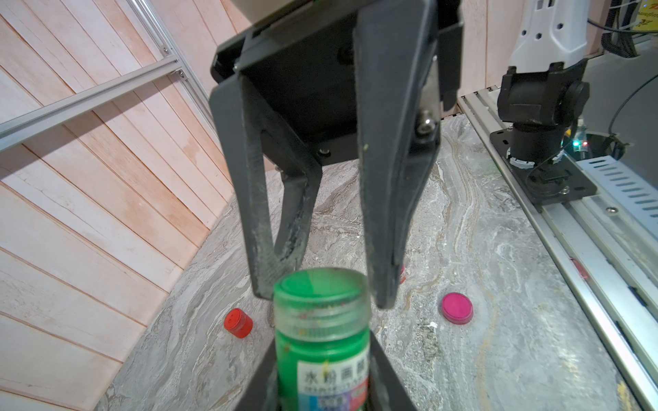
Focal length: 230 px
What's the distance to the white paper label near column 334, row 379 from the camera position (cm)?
roughly 6.1 cm

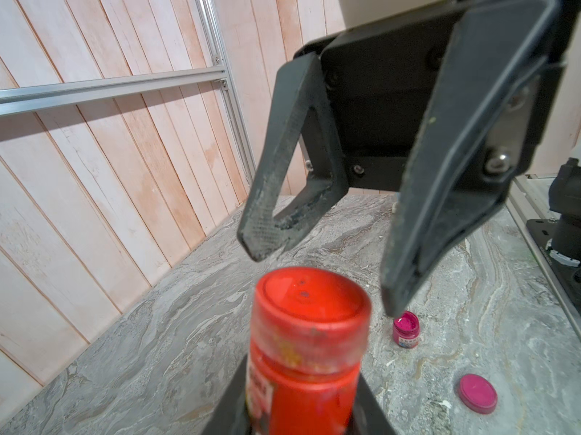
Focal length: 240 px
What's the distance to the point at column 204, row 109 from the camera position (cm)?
roughly 68.4 cm

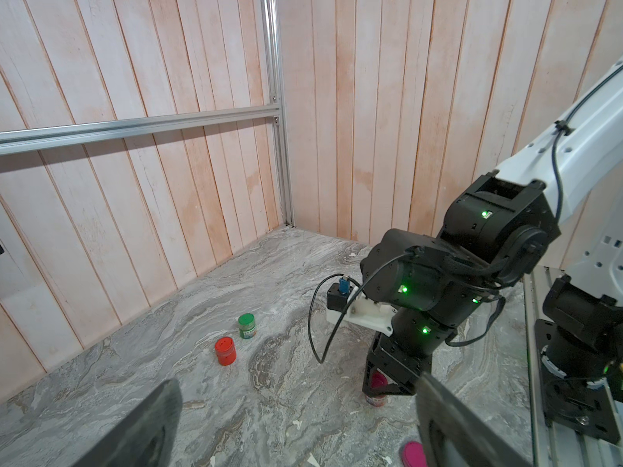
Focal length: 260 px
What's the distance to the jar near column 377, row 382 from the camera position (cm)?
roughly 35.6 cm

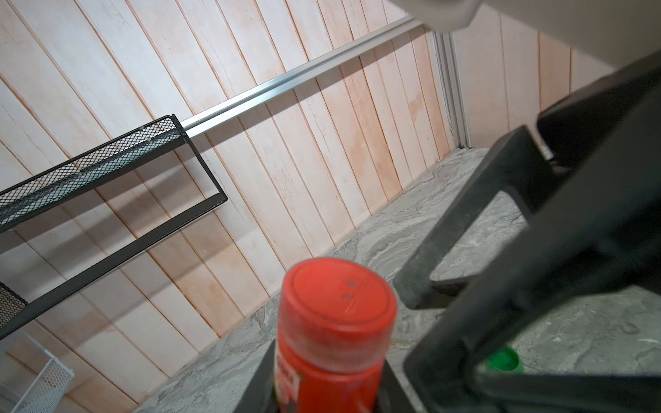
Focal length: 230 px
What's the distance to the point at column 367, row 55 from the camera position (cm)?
roughly 58.3 cm

